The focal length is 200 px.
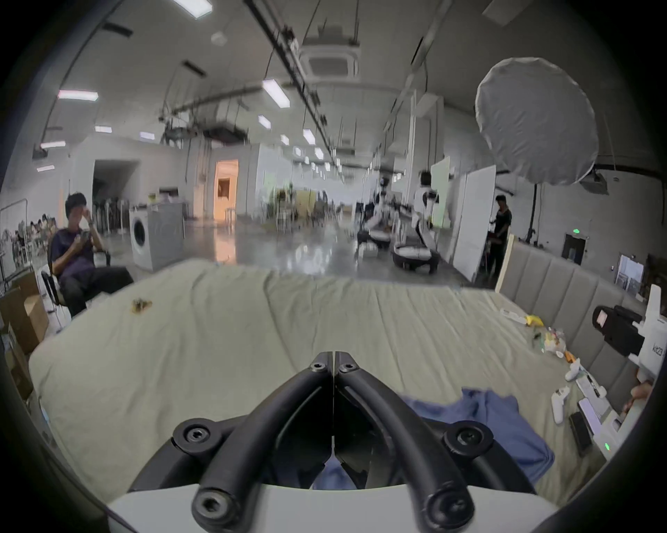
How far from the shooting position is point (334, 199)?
23.566 feet

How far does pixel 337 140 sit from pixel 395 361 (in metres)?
8.252

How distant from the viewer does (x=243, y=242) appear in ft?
12.674

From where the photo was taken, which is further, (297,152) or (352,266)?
(297,152)

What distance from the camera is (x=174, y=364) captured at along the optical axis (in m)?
0.329

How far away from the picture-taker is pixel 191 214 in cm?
591.8

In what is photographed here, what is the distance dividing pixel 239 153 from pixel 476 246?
24.863 feet

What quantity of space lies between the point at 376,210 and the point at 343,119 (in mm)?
4867

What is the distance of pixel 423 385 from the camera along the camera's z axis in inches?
15.04

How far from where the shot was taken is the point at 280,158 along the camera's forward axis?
6582 millimetres

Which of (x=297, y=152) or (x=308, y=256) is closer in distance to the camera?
(x=308, y=256)

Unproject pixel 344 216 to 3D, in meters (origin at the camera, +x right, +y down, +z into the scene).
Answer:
(0.365, -1.815, 6.905)

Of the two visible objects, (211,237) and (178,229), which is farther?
(211,237)

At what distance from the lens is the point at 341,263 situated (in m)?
3.078

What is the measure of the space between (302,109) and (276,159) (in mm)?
2107

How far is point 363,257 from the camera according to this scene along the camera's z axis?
3419 millimetres

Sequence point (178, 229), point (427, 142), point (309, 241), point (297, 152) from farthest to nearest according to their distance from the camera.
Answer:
1. point (297, 152)
2. point (427, 142)
3. point (309, 241)
4. point (178, 229)

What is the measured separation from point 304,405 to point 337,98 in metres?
7.670

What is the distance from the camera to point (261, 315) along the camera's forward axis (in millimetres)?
604

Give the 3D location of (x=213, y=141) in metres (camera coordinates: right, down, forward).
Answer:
(-4.366, -4.596, 5.348)

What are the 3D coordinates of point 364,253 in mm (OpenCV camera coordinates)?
(527, -244, 3404)

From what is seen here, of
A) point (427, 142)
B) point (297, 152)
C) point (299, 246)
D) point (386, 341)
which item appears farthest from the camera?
point (297, 152)

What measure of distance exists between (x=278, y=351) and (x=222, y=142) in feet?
26.247
